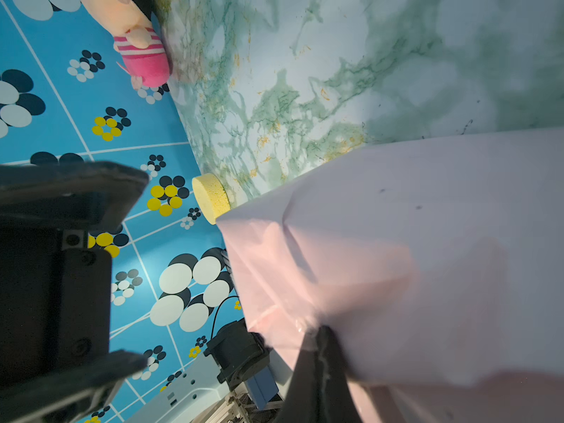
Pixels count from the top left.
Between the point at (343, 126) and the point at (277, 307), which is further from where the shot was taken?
the point at (343, 126)
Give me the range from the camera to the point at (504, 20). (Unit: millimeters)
105 millimeters
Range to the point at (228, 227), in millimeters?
119 millimeters
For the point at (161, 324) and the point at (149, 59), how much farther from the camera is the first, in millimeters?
244 millimeters
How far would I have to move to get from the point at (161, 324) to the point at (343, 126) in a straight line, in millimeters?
687 millimeters
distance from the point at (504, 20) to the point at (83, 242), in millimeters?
235 millimeters
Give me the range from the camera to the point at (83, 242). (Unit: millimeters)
129 millimeters
